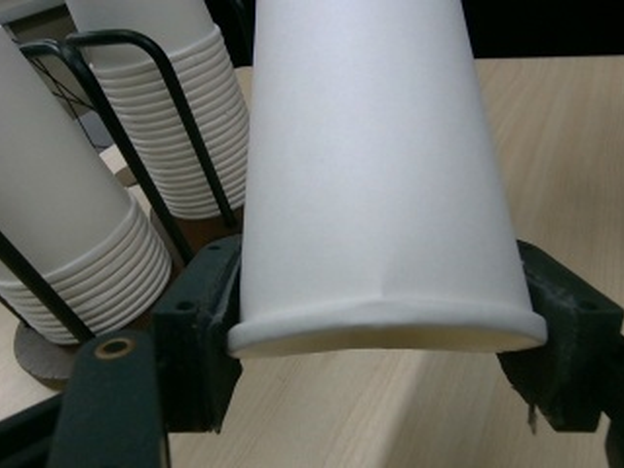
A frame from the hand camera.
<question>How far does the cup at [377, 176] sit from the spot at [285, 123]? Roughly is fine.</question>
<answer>19 mm</answer>
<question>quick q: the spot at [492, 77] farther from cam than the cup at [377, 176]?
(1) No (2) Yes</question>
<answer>(2)</answer>
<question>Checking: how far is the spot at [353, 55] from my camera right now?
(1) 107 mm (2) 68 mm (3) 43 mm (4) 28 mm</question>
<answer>(2)</answer>
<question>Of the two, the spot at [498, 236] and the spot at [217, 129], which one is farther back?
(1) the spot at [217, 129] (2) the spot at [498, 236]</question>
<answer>(1)</answer>
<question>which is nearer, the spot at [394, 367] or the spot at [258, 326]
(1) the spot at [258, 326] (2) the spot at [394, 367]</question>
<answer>(1)</answer>
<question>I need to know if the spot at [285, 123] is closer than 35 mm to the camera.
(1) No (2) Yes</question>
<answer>(1)</answer>
